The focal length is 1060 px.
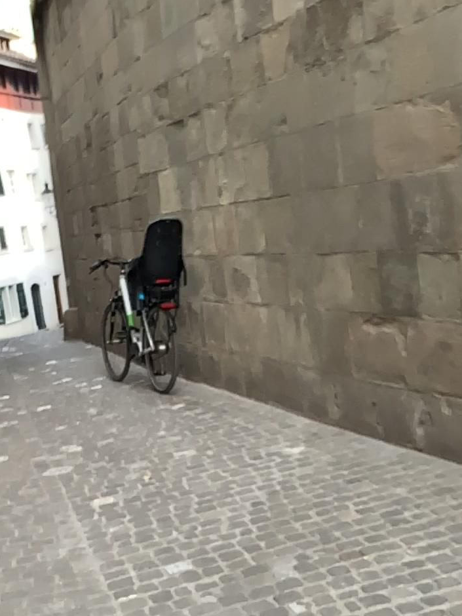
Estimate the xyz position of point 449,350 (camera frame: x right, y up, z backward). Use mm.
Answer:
(1003, -196, -4947)

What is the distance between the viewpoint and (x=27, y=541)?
4.84 metres

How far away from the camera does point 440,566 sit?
3803mm

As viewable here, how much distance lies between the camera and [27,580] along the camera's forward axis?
14.1ft

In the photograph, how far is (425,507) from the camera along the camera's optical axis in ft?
14.7

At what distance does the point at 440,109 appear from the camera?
4.73 meters

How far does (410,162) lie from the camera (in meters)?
4.95

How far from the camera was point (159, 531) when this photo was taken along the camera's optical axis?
4.71 metres

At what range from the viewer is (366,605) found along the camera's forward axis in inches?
140

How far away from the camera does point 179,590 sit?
3.97 m
